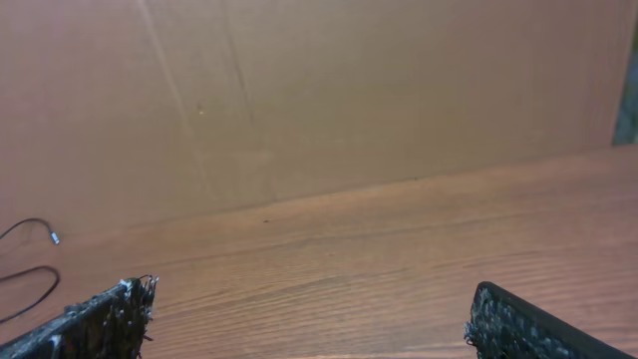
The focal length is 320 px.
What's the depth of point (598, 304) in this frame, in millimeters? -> 333 mm
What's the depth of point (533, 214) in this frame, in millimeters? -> 481 mm
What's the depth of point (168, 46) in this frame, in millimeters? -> 593 mm
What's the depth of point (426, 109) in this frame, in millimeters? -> 608 mm
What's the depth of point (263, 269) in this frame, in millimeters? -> 507 mm
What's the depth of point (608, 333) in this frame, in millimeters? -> 306 mm
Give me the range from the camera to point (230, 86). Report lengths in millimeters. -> 616 mm
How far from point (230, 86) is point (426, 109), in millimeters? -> 373 mm
